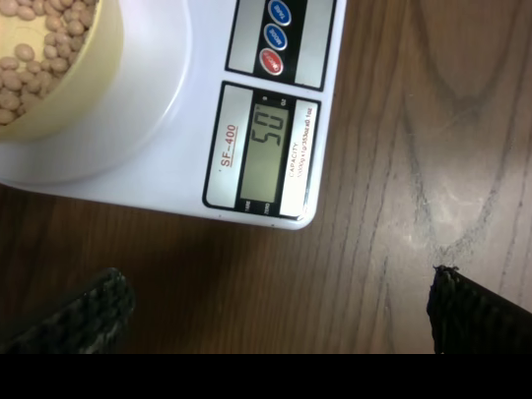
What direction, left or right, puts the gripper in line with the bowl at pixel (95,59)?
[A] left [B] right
A
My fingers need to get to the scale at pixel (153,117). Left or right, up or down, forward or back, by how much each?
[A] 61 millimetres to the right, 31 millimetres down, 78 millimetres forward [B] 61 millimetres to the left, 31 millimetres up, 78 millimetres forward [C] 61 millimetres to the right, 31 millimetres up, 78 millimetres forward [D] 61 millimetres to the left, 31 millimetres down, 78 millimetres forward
B
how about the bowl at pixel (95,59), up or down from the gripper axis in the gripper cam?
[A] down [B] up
B
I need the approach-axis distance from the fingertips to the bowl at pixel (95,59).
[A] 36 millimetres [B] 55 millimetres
B
